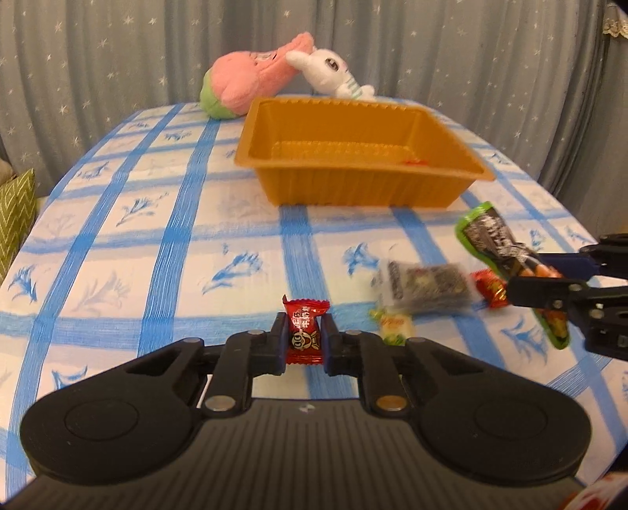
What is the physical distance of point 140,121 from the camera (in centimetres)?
53.3

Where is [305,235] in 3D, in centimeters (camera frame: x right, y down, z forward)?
(0.0, -1.2, 27.0)

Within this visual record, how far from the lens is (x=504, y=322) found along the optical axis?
199mm

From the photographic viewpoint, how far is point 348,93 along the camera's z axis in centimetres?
47.7

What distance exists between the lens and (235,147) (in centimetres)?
40.5

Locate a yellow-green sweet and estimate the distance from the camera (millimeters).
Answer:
(394, 328), 183 millimeters

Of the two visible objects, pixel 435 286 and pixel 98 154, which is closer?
pixel 435 286

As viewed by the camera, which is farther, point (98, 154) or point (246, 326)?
point (98, 154)

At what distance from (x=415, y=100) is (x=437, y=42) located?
0.701 feet

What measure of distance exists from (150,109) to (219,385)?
0.762 meters

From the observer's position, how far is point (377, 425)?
54 mm

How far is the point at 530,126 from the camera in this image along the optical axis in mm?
834

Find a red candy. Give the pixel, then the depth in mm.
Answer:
[305, 328], 138 mm

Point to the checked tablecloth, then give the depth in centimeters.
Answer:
(165,243), 25.2 centimeters

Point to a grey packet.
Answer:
[427,288]

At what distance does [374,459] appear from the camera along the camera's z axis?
1.74 inches

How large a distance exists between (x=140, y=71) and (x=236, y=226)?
65.2cm

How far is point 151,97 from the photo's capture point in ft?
2.071

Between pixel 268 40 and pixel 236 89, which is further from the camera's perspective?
pixel 268 40

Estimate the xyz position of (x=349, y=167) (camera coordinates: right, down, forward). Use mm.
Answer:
(38, -70, 247)

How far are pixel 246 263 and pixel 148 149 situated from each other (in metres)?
0.317
